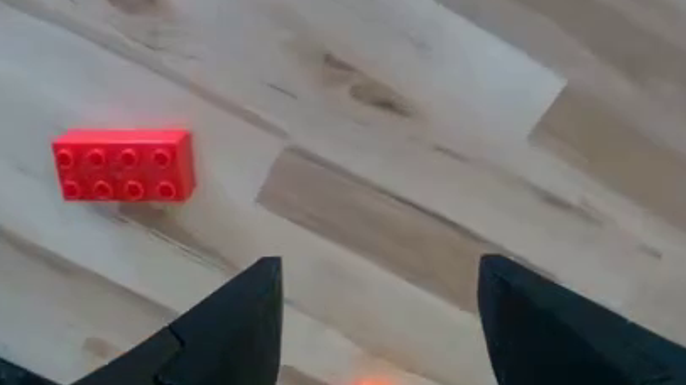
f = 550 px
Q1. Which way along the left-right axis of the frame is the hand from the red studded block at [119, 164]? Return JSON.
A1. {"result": "right"}

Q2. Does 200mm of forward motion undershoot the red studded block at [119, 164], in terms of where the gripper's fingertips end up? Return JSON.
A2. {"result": false}

